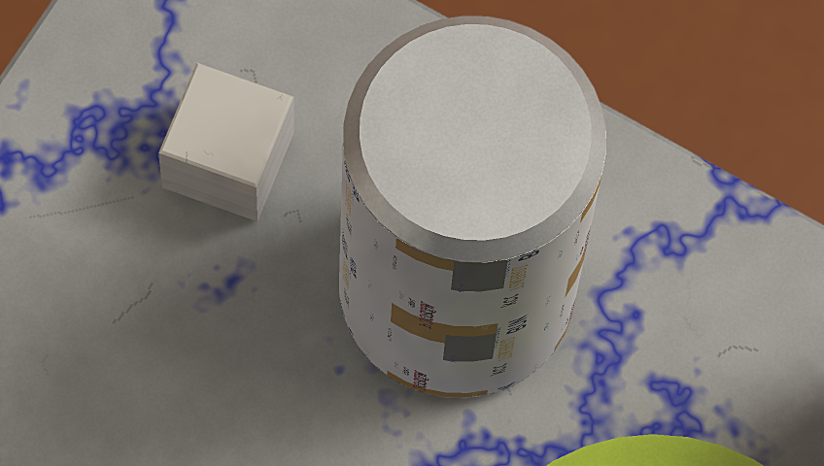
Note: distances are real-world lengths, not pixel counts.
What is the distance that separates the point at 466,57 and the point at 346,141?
0.037 meters

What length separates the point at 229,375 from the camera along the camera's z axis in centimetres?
102.6

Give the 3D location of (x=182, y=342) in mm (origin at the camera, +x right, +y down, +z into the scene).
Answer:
(-64, 30, 1029)

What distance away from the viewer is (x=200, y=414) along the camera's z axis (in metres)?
1.022

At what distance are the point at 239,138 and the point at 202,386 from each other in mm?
70

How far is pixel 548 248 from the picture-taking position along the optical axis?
921 millimetres

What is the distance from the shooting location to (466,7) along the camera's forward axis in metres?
1.882

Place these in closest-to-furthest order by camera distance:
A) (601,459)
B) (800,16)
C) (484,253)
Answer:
(484,253), (601,459), (800,16)

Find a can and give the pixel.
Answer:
(466,204)

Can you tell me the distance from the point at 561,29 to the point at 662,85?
59 millimetres

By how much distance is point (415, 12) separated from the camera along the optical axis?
1.065 m

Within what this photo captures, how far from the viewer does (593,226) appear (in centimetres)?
104.4

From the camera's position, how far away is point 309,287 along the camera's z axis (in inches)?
40.76

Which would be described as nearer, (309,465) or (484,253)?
(484,253)

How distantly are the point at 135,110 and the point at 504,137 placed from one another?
0.166 m

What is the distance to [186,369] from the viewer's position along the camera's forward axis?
102.6 centimetres

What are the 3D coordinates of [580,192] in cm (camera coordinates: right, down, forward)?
(4.2, -1.0, 91.8)

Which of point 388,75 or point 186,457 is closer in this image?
point 388,75
